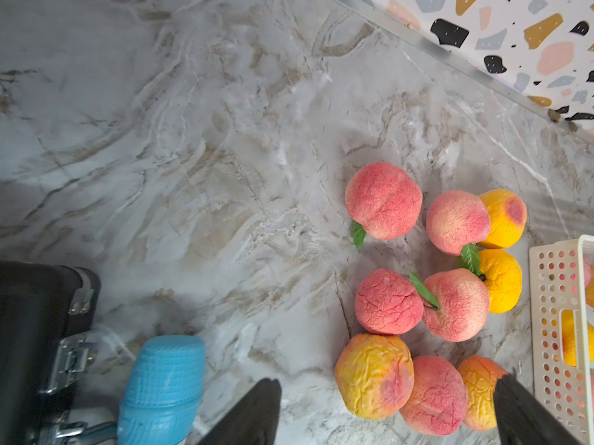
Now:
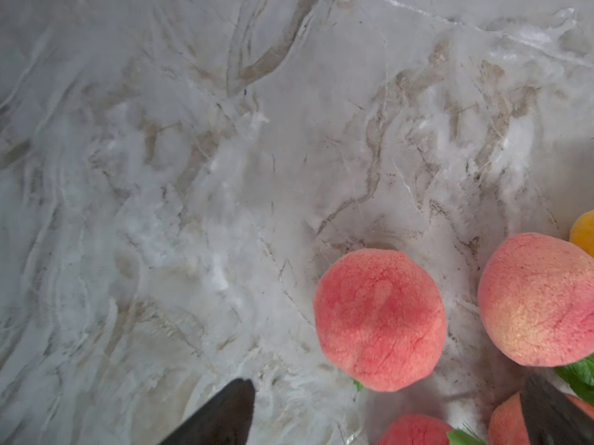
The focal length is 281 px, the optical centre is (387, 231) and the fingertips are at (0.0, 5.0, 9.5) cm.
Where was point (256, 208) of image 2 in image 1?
[314, 125]
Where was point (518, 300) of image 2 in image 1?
[452, 207]
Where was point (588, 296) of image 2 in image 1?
[480, 210]
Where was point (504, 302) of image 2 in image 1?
[444, 209]
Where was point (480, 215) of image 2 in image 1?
[430, 181]
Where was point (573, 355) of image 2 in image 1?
[471, 234]
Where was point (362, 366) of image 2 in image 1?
[375, 220]
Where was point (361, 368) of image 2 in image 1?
[374, 220]
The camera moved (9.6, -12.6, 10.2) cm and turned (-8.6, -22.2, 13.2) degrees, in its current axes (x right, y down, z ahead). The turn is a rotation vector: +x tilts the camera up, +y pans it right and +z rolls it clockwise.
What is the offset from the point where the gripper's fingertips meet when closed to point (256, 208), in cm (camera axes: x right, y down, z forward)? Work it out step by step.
Match in image 1: (314, 125)
Lens distortion: small
With the camera's turn undone = (314, 125) rotated by (8.6, 22.2, -13.2) degrees = (395, 87)
Disparity in x = 395 − 256 = 139 px
Pixels from centre = 395 − 387 = 8 px
Depth = (focal length × move right − pixels from centre × move ahead) / disparity = (281 × 9.6 − 8 × 10.2) / 139 = (2697.6 − 81.6) / 139 = 2616 / 139 = 18.8 cm
Right of the camera = (x − centre x) × depth / focal length = (256 − 387) × 18.8 / 281 = -8.8 cm
Down from the camera = (y − centre y) × depth / focal length = (208 − 231) × 18.8 / 281 = -1.5 cm
Offset = (right, down, depth) − fingertips = (-8.8, -1.5, 18.8) − (0.0, 5.0, 9.5) = (-8.8, -6.5, 9.3) cm
If I closed now, would that point be between the fingertips? no
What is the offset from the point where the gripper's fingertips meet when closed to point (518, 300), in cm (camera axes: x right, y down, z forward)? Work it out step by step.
Match in image 1: (452, 207)
Lens distortion: small
With the camera's turn undone = (452, 207) rotated by (8.6, 22.2, -13.2) degrees = (574, 122)
Disparity in y = 122 − 300 = -178 px
Pixels from centre = 122 − 231 = -109 px
Depth = (focal length × move down − pixels from centre × move ahead) / disparity = (281 × (-12.6) − (-109) × 10.2) / (-178) = (-3540.6 − (-1111.8)) / (-178) = -2428.8 / (-178) = 13.6 cm
Right of the camera ≈ 6.4 cm
Down from the camera ≈ 3.1 cm
Offset = (right, down, depth) − fingertips = (6.4, 3.1, 13.6) − (0.0, 5.0, 9.5) = (6.4, -1.9, 4.1) cm
If I closed now, would that point be between the fingertips? no
